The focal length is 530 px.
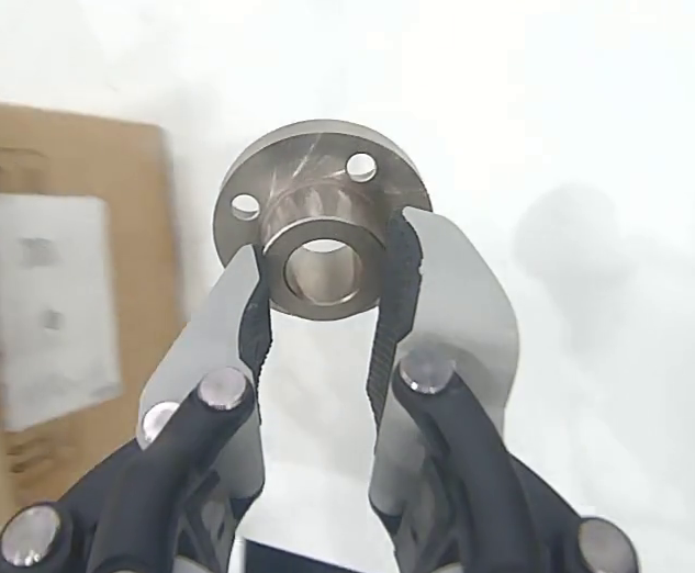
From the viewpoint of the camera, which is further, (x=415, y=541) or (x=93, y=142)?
(x=93, y=142)

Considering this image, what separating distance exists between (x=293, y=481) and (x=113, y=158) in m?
0.256

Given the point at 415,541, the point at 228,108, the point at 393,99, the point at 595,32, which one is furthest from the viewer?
the point at 228,108

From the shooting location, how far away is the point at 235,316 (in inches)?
4.09

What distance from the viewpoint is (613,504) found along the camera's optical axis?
0.289m

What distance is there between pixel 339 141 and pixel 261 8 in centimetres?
25.8

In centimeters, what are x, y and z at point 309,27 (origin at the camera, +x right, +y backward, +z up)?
(-2.7, -32.0, 16.1)

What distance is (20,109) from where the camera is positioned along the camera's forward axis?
278 mm

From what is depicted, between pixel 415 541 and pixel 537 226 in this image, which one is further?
pixel 537 226

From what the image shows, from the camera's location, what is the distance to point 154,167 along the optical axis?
368mm

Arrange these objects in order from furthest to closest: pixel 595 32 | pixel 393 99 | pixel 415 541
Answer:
pixel 393 99, pixel 595 32, pixel 415 541

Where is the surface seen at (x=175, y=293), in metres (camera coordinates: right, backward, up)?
(-0.131, -0.385, -0.006)

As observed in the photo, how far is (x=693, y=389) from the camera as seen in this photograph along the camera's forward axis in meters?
0.263

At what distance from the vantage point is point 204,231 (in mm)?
382

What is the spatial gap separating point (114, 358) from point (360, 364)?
0.518 ft

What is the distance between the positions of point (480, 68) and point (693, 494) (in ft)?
0.812

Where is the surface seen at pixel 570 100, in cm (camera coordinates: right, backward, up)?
(11.2, -26.5, 9.4)

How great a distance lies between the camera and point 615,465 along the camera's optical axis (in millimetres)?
285

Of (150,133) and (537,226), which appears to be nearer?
(537,226)

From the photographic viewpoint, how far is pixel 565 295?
283 mm

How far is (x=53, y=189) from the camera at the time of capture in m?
0.296

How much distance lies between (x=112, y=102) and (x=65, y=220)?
14.6 centimetres

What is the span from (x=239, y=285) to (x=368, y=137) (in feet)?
0.156
